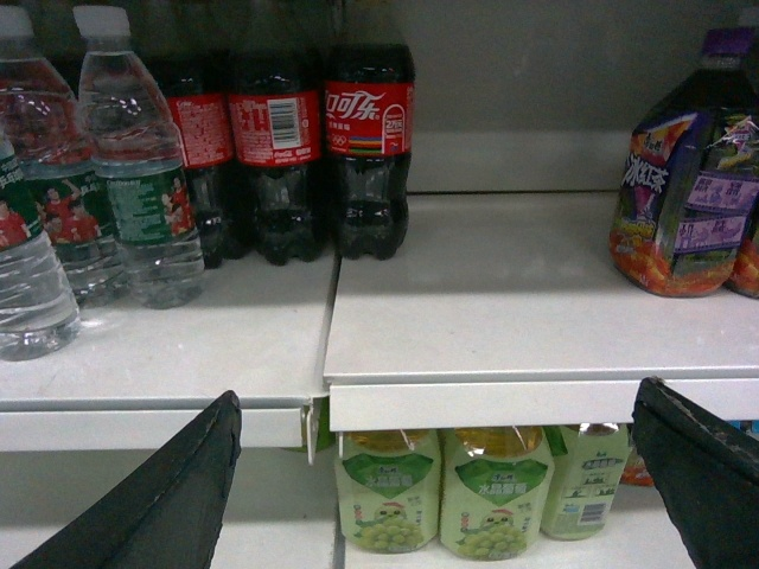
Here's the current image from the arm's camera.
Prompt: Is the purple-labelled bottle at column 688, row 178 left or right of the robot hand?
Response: right

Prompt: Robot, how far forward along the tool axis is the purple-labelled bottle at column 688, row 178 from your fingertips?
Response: 11.1 in

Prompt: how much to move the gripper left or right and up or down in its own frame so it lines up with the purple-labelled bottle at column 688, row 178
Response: right: 8.4 in / down: 1.3 in

